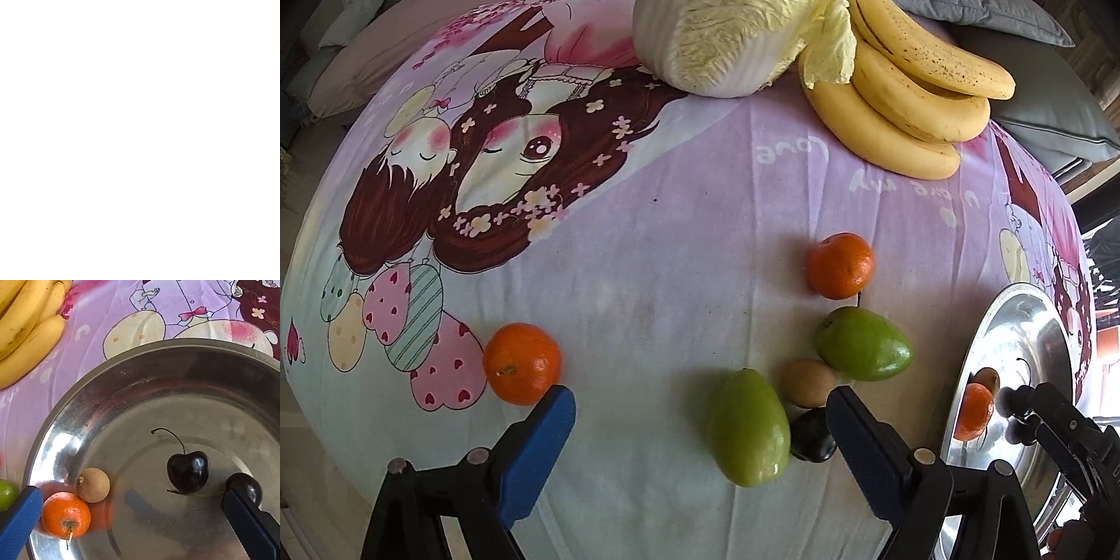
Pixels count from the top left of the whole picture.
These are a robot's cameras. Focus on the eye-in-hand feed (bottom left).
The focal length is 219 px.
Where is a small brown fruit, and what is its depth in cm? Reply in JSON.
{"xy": [92, 485], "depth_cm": 14.4}
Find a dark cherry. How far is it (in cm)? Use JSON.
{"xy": [186, 471], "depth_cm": 12.5}
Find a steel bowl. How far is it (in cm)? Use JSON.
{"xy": [198, 357], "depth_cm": 13.5}
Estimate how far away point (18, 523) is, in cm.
8.0
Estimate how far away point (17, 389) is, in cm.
23.4
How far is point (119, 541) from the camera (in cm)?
14.7
